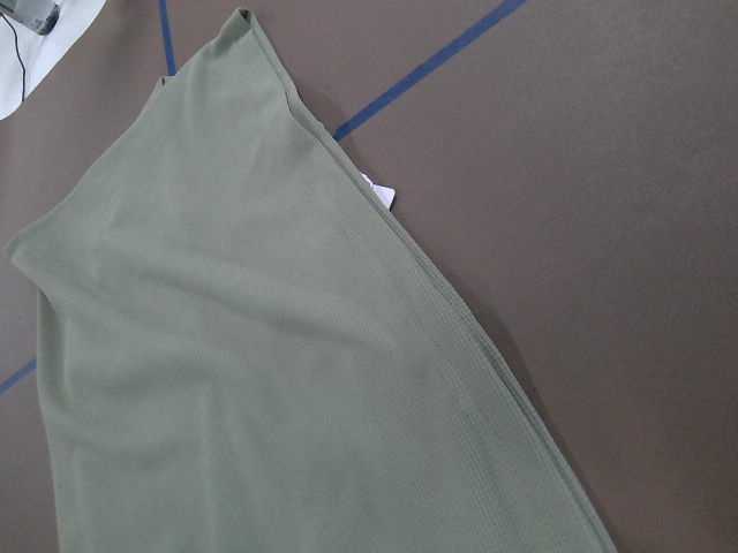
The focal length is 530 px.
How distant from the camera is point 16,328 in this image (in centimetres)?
52.3

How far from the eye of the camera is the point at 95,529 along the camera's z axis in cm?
36.7

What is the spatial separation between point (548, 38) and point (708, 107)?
0.092 m

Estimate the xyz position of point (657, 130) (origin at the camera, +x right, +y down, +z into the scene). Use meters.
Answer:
(0.129, -0.065, 0.239)

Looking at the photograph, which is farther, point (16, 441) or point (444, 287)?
point (16, 441)

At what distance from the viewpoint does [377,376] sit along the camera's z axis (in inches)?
10.96

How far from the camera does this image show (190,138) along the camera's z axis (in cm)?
44.3

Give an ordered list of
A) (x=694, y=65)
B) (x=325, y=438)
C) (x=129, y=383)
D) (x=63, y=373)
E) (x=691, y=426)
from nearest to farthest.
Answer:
(x=691, y=426), (x=694, y=65), (x=325, y=438), (x=129, y=383), (x=63, y=373)

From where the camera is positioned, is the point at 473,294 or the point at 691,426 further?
the point at 473,294

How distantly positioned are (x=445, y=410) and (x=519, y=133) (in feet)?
0.481

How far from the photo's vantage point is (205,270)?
37.9 centimetres

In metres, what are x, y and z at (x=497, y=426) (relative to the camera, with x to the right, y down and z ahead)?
(0.057, 0.068, 0.239)

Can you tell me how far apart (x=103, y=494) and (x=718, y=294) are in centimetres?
39.3

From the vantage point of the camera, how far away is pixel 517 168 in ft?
0.892

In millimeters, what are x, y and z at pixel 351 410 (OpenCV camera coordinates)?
(-10, 72, 283)

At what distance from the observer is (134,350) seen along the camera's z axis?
399mm

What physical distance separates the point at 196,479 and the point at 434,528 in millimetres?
164

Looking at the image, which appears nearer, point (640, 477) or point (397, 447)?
point (640, 477)

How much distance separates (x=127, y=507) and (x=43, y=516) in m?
0.111

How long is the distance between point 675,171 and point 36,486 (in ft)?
1.633

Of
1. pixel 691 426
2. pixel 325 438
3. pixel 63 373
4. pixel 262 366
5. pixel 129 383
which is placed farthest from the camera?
pixel 63 373

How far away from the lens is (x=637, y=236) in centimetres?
23.1

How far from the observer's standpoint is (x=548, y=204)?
25.7cm
